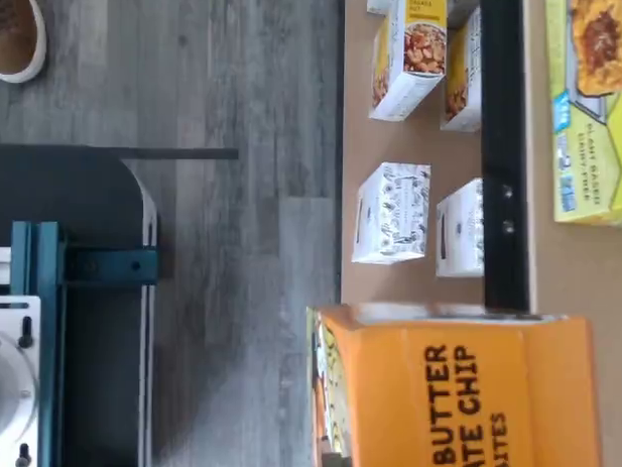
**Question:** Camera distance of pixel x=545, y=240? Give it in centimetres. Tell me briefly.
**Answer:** The depth of pixel x=545, y=240 is 32.1 cm.

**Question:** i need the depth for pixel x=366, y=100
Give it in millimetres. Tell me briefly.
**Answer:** In camera coordinates, pixel x=366, y=100 has a depth of 1002 mm.

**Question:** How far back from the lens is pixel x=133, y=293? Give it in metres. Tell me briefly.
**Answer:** The z-distance from the camera to pixel x=133, y=293 is 0.682 m.

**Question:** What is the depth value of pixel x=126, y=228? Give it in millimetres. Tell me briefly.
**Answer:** Looking through the camera, pixel x=126, y=228 is about 688 mm away.

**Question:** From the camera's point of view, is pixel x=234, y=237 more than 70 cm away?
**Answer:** Yes

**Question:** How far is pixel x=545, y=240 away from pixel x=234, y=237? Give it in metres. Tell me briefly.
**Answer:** The straight-line distance between pixel x=545, y=240 and pixel x=234, y=237 is 0.754 m.

